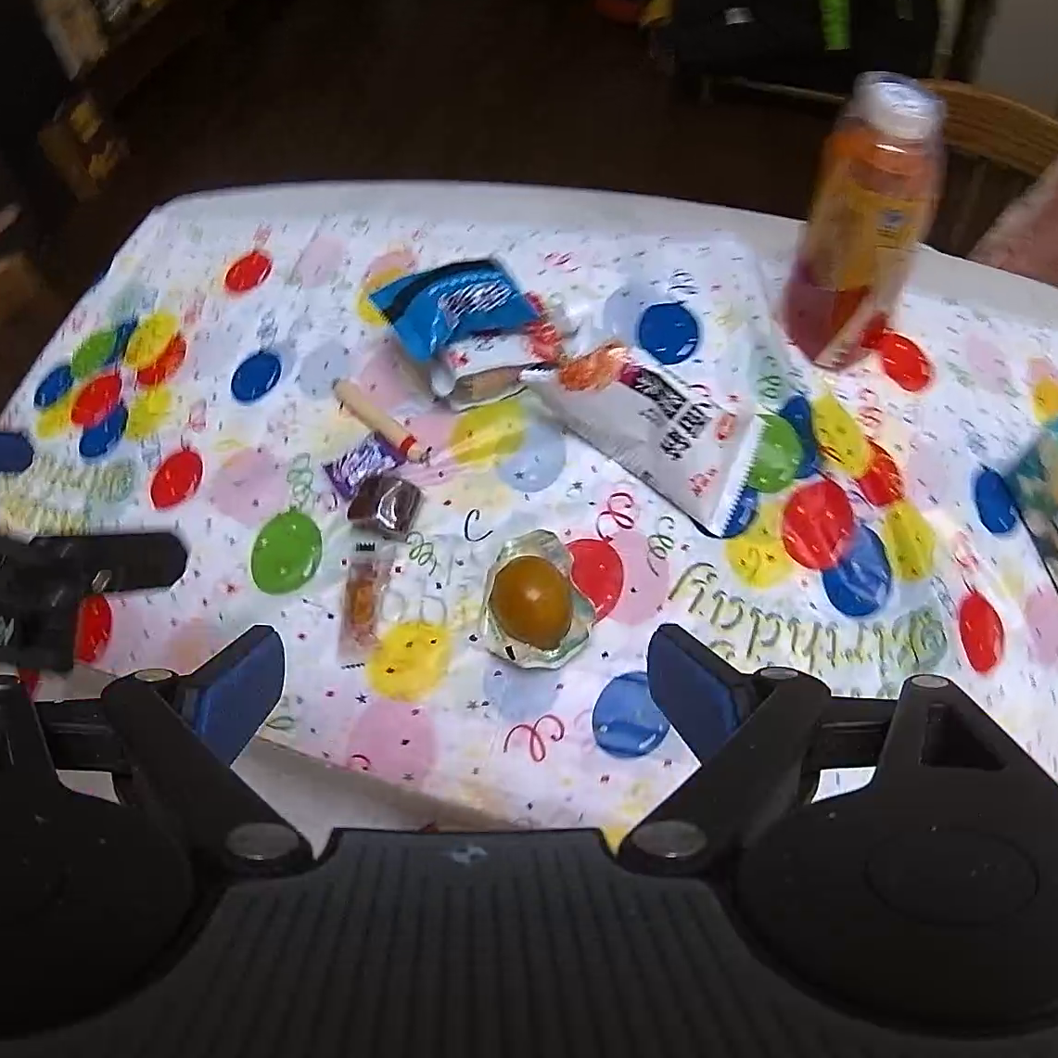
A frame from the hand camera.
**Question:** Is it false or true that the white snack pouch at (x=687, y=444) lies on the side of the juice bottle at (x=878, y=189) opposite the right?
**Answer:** True.

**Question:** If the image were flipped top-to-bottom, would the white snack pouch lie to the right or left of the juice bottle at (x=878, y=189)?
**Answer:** Left.

